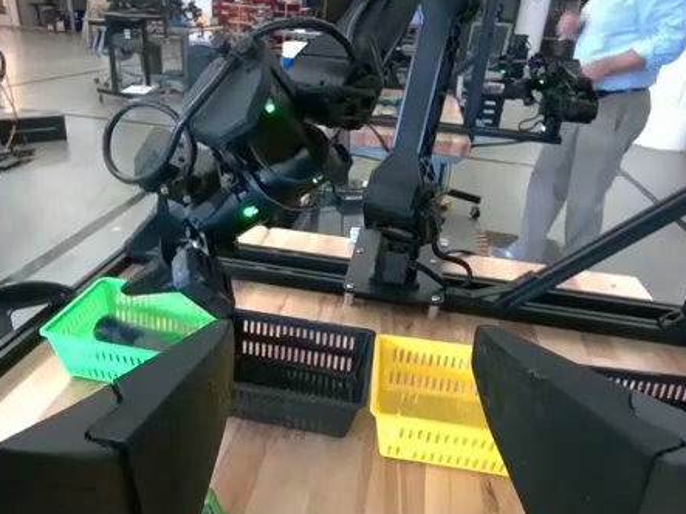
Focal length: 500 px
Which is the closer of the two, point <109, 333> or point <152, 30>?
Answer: point <109, 333>
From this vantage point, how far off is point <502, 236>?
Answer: 118.8 inches
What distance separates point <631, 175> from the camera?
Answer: 164.0 inches
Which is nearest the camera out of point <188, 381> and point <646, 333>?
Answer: point <188, 381>
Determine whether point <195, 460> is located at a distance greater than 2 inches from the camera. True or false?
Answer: true
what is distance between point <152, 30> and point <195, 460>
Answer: 233.8 inches
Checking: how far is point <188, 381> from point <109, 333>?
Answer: 19.3 inches
